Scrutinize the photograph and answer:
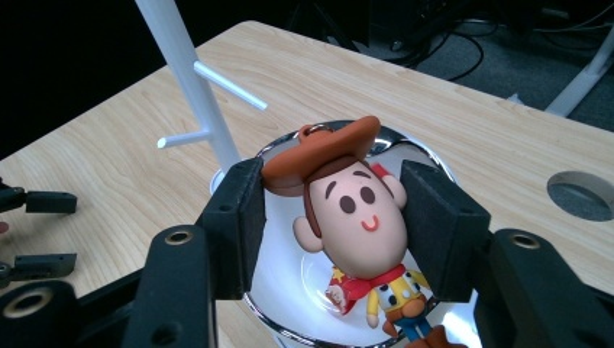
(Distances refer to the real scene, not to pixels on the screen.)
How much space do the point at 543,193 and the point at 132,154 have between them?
0.419 metres

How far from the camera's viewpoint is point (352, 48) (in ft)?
4.397

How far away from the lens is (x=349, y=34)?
4.805 feet

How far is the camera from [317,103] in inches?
14.84

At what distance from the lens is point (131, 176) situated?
34.9 cm

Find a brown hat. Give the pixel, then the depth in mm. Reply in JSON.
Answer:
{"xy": [330, 152], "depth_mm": 94}

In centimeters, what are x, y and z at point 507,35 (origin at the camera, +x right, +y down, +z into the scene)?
(94.7, -65.0, 147.1)

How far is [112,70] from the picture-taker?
744 millimetres

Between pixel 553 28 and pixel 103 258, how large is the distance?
1876mm

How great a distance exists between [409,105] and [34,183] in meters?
0.446

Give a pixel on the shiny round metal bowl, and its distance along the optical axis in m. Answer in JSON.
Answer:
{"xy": [290, 305], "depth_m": 0.191}

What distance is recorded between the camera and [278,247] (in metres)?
0.213

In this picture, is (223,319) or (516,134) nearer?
(223,319)

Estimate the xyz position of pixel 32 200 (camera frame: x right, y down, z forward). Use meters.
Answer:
(-0.262, 0.026, 0.299)

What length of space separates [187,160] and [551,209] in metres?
0.344

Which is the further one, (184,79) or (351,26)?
(351,26)

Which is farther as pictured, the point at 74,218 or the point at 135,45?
the point at 135,45

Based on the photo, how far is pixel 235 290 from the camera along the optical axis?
0.078 m

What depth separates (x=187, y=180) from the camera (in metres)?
0.330
